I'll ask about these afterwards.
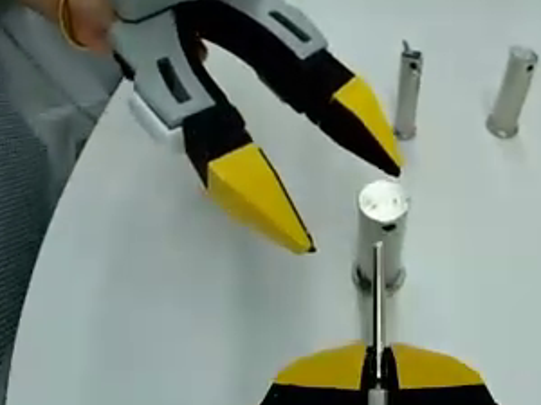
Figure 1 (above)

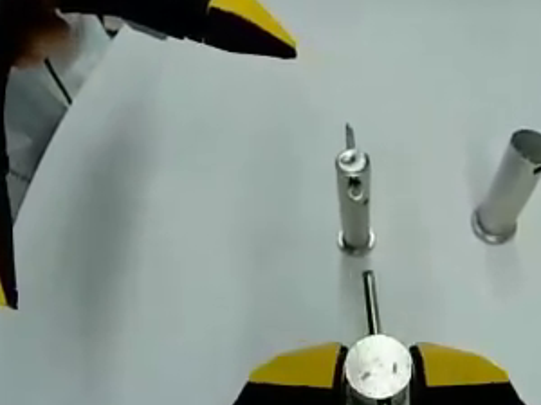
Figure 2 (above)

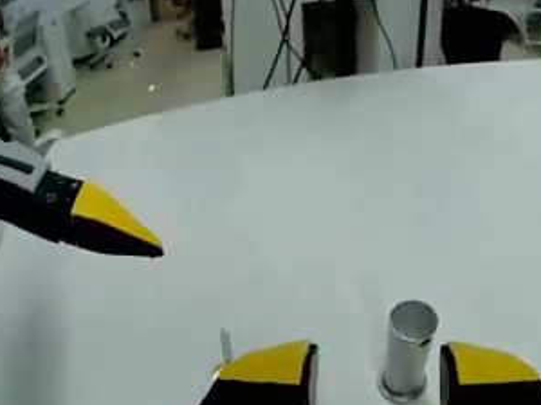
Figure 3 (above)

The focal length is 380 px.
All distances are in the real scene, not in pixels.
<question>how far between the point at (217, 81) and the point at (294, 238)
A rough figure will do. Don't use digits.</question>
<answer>Two hundred fifty-five centimetres.</answer>
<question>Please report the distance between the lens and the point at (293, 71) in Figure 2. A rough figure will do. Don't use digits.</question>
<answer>Twenty-eight centimetres.</answer>
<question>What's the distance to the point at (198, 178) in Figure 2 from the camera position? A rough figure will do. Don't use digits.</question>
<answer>Twenty-three centimetres.</answer>
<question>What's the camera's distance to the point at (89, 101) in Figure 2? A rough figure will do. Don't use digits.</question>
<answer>Thirty-two centimetres.</answer>
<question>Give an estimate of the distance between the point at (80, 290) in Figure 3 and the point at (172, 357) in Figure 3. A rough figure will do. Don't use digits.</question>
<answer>Ten centimetres.</answer>
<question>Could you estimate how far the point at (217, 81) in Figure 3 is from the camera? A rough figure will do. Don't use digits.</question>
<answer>Two hundred sixty-three centimetres.</answer>
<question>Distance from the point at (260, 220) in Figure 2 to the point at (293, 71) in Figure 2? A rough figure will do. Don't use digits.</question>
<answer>Thirteen centimetres.</answer>
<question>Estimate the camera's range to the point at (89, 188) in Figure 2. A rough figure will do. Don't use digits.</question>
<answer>Twenty-five centimetres.</answer>
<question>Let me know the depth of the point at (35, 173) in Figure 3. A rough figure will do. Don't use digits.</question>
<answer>Sixteen centimetres.</answer>
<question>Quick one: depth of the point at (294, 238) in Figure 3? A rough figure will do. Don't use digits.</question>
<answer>Twenty-seven centimetres.</answer>
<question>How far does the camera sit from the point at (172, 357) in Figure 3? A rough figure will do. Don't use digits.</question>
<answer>Twenty-one centimetres.</answer>
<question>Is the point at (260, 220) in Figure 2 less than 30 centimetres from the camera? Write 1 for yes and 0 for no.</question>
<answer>1</answer>
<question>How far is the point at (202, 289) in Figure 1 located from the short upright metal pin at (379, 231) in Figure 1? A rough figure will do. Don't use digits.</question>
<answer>Eleven centimetres.</answer>
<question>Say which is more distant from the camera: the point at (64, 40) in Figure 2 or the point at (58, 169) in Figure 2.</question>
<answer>The point at (58, 169) in Figure 2.</answer>
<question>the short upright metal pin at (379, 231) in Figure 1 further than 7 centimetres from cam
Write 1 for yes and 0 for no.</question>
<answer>1</answer>
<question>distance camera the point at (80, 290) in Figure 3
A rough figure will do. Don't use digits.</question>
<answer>Twenty-six centimetres.</answer>
